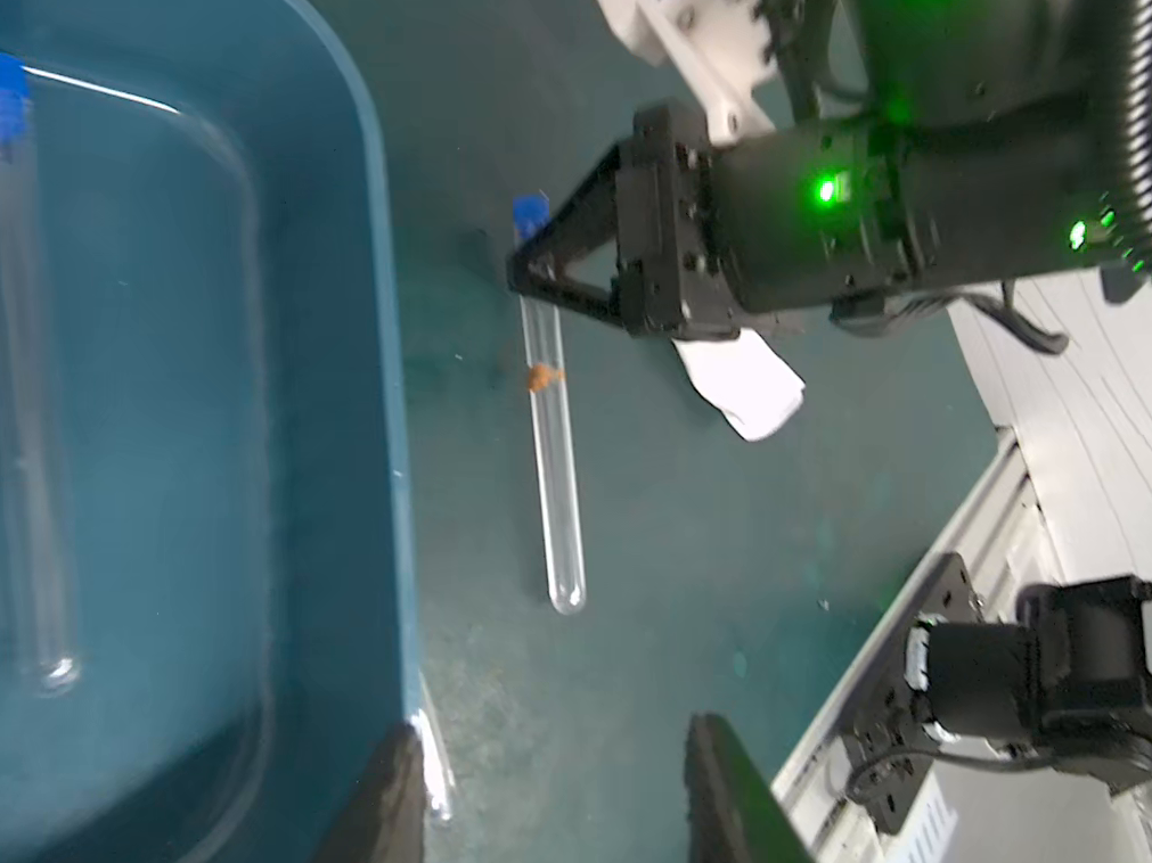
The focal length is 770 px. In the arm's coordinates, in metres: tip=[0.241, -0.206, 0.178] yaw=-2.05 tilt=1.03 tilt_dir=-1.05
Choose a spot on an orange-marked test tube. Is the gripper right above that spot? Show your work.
Orange-marked test tube: pixel (557, 438)
Going straight down, the gripper lands at: (158, 697)
Gap right in the picture ≈ 0.146 m
Gap up in the picture ≈ 0.088 m
Picture right, in the arm's axes = (cos(yaw), sin(yaw)) = (cos(-2.05), sin(-2.05)) = (-0.461, -0.887)
Picture up, in the arm's axes = (-sin(yaw), cos(yaw)) = (0.887, -0.461)
Move = gap right × picture right + gap up × picture up = 0.146 × (-0.461, -0.887) + 0.088 × (0.887, -0.461) = (0.011, -0.170) m
Target = tip + move = (0.241, -0.206) + (0.011, -0.170) = (0.252, -0.376) m
Distance to move = √(0.011² + (-0.170)²) = 0.170 m
Lined up (within 0.02 m)? 0.170 ≥ 0.02, so no
